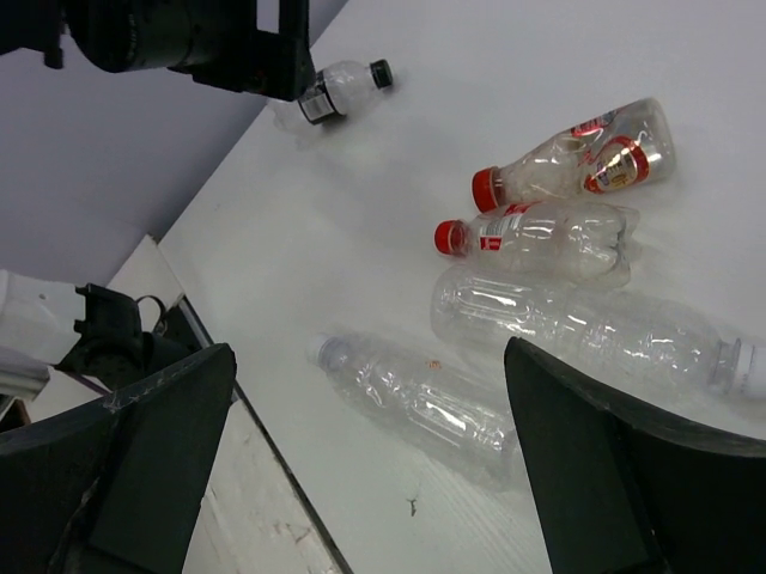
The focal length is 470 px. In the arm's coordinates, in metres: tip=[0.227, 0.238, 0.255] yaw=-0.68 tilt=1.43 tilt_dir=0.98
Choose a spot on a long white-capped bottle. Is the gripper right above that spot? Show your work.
Long white-capped bottle: at (413, 401)
Spot straight below the gripper: (552, 464)
Gap right in the picture ≈ -0.080 m
Gap up in the picture ≈ 0.045 m
Picture right, in the arm's axes = (cos(yaw), sin(yaw)) = (cos(-0.68), sin(-0.68)) = (0.778, -0.629)
Picture up, in the arm's axes = (-sin(yaw), cos(yaw)) = (0.629, 0.778)
Move = gap right × picture right + gap up × picture up = -0.080 × (0.778, -0.629) + 0.045 × (0.629, 0.778) = (-0.034, 0.085) m
Goal = tip + move = (0.227, 0.238) + (-0.034, 0.085) = (0.193, 0.323) m
Distance to move = √((-0.034)² + 0.085²) = 0.092 m
Lined up (within 0.02 m)? 0.092 ≥ 0.02, so no
